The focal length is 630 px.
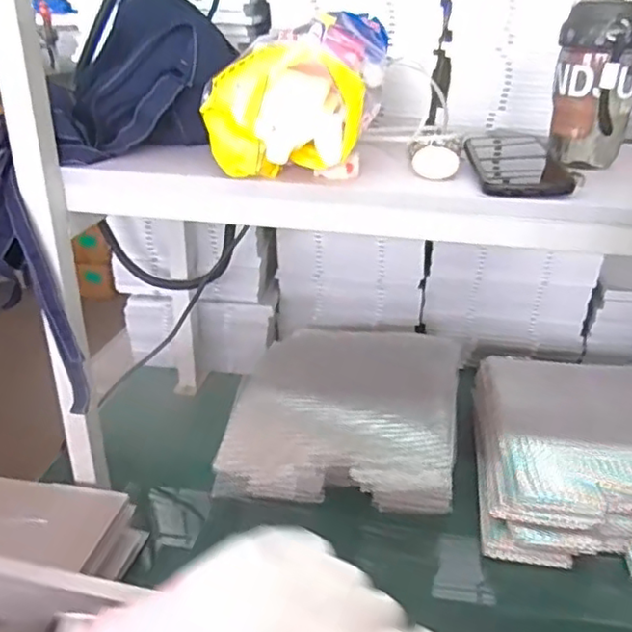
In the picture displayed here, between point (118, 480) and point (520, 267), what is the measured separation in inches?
30.66

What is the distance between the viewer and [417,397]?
32.61 inches

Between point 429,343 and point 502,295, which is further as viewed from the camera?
point 502,295

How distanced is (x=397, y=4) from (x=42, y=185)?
0.57 metres

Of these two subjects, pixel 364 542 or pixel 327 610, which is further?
pixel 364 542

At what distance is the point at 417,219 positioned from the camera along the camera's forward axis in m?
0.60

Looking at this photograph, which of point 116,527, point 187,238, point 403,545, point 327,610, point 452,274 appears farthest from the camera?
point 452,274

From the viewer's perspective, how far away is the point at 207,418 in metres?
1.11

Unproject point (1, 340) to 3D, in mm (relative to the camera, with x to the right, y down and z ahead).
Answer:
(-927, 72, 1858)

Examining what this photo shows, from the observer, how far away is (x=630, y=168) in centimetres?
67.7

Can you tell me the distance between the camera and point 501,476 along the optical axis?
0.81 metres

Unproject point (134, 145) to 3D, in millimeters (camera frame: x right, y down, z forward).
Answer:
(-194, -182, 674)

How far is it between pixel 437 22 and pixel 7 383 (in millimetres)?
1593

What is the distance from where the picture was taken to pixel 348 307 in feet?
3.74

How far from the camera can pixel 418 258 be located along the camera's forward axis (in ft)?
3.53

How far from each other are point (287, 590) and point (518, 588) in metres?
0.65

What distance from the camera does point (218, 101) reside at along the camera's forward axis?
597 millimetres

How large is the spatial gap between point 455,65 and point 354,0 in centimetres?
17.6

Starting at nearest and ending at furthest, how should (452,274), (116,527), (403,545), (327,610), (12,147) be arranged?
(327,610), (12,147), (116,527), (403,545), (452,274)

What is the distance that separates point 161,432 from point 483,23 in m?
0.83

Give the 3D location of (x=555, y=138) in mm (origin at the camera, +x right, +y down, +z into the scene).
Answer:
(255, -189, 671)

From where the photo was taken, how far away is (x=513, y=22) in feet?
2.98

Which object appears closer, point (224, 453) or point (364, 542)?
point (224, 453)
